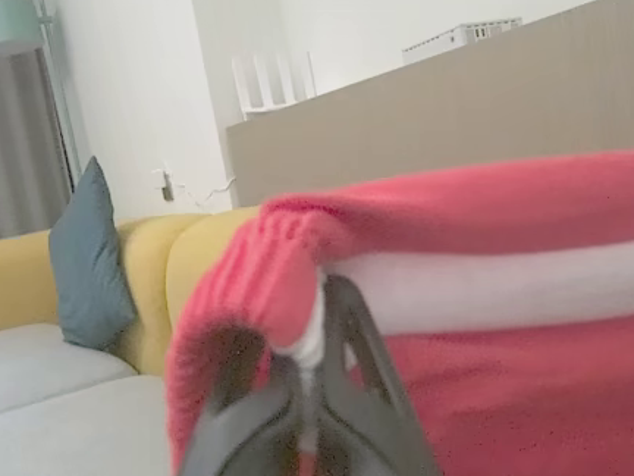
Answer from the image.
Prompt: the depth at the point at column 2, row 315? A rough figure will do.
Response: That's 267 cm.

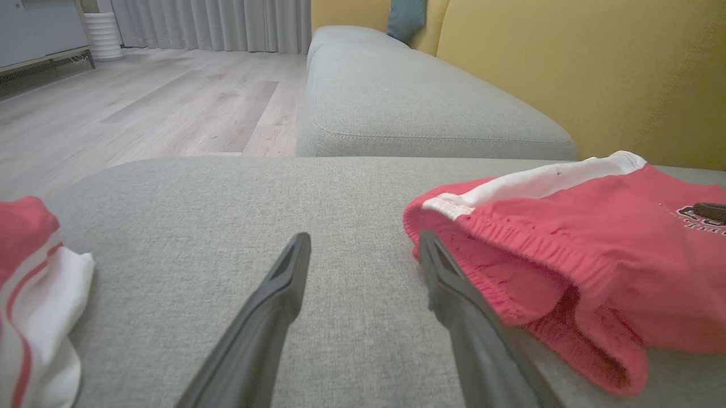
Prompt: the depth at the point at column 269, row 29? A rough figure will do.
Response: That's 302 cm.

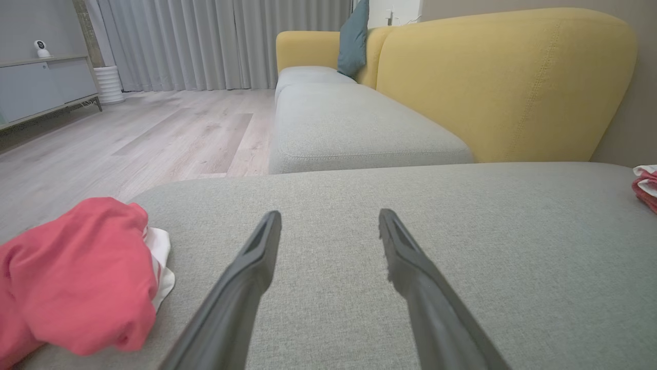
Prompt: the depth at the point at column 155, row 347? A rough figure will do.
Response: That's 19 cm.

